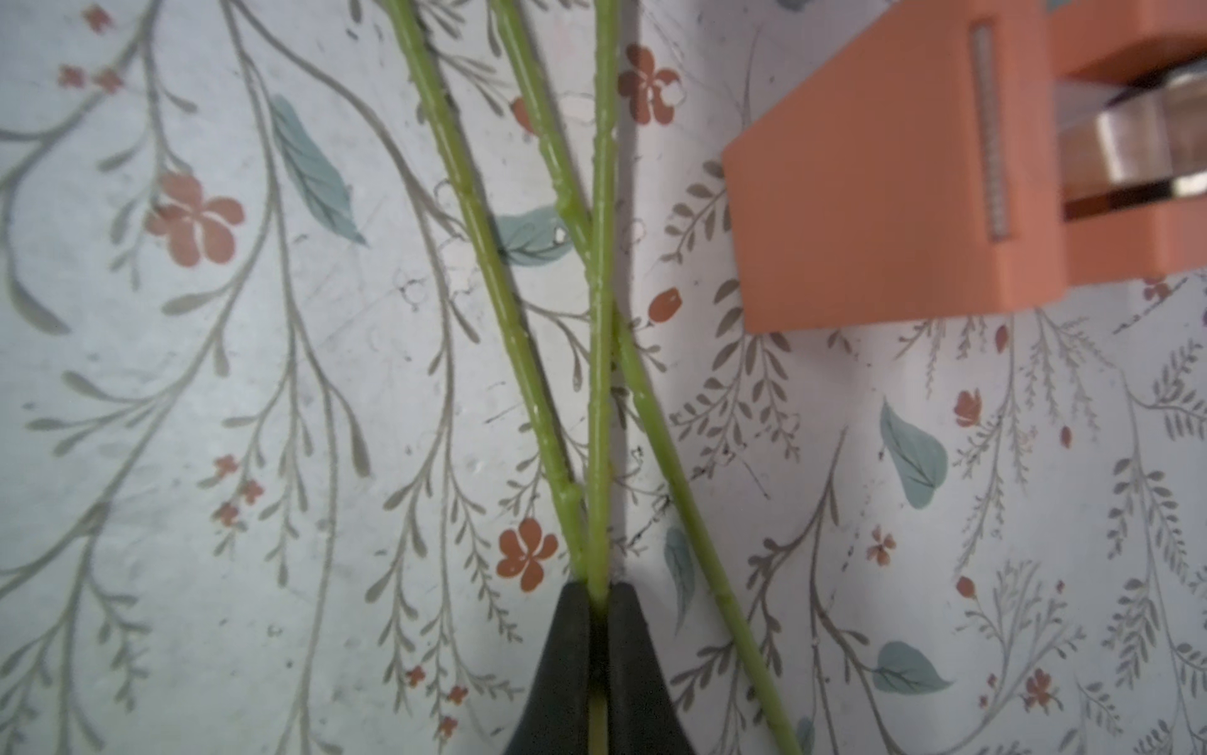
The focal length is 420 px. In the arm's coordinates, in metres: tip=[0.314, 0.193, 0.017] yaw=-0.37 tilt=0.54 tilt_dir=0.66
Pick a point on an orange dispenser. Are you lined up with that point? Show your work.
Orange dispenser: pixel (894, 177)
Spot straight below the gripper: (602, 610)
Offset right in the image ≈ 0.033 m
Offset up in the image ≈ 0.079 m
Image right, in the arm's axes = (cos(yaw), sin(yaw)) = (cos(-0.37), sin(-0.37)) = (0.932, -0.362)
Image up, in the arm's axes = (-sin(yaw), cos(yaw)) = (0.362, 0.932)
Move = offset right × image right + offset up × image up = 0.033 × (0.932, -0.362) + 0.079 × (0.362, 0.932) = (0.059, 0.062) m
Goal = tip + move = (0.314, 0.193) + (0.059, 0.062) = (0.373, 0.255) m
Distance to move = √(0.059² + 0.062²) = 0.086 m
Lined up (within 0.02 m)? 0.086 ≥ 0.02, so no
